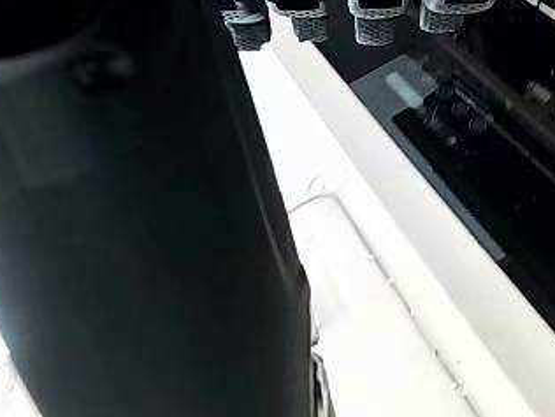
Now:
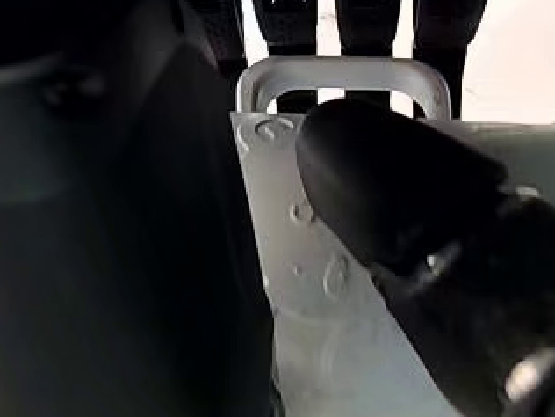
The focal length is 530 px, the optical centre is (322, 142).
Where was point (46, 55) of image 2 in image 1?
on the gripper
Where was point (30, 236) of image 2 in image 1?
on the gripper
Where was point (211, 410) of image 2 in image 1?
on the gripper
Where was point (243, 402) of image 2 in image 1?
on the gripper
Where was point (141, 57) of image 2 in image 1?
on the gripper
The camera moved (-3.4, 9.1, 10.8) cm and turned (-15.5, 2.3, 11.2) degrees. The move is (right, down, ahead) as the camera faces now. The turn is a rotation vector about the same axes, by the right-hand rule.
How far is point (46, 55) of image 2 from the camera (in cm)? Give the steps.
Same point in image 1: it moves with the camera, so can't triangulate
Depth ≈ 4.5 cm
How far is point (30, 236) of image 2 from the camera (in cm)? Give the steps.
Same point in image 1: it moves with the camera, so can't triangulate
Depth ≈ 4.8 cm
